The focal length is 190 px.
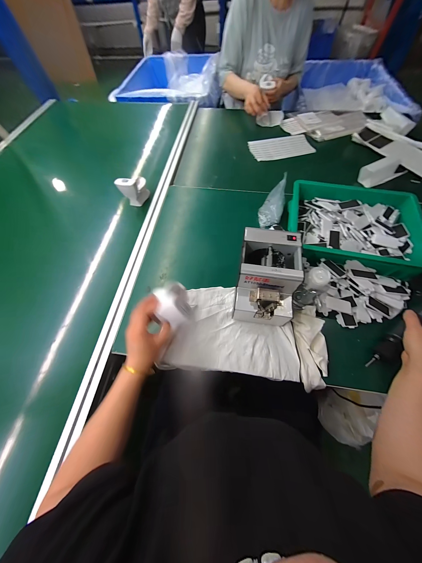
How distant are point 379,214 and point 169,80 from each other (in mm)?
1669

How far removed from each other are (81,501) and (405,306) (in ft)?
2.268

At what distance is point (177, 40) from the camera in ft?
4.478

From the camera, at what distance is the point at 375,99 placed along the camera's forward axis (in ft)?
3.345

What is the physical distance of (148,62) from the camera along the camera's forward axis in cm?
127.1

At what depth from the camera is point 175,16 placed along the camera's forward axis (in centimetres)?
130.3

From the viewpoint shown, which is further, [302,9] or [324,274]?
[302,9]

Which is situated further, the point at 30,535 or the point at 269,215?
the point at 269,215

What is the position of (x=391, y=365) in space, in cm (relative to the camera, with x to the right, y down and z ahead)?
(37.9, 17.7, 39.6)

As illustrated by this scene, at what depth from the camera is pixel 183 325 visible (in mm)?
474

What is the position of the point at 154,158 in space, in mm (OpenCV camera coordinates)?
(-608, -1323, 2031)

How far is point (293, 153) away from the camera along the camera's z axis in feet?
2.419

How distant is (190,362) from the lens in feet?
1.445

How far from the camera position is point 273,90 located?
2.783 ft

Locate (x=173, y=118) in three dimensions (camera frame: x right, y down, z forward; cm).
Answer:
(-43.0, -185.3, 213.7)

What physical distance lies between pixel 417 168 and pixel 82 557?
1.147m

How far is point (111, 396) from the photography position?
352mm

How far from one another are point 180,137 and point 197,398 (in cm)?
106.7

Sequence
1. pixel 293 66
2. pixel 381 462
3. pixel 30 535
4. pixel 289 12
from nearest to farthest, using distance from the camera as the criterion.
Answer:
pixel 30 535, pixel 381 462, pixel 289 12, pixel 293 66

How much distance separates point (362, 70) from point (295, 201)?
4.789 ft

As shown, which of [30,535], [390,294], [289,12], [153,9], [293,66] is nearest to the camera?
[30,535]

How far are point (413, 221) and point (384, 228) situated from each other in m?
0.066

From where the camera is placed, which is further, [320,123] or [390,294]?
[320,123]
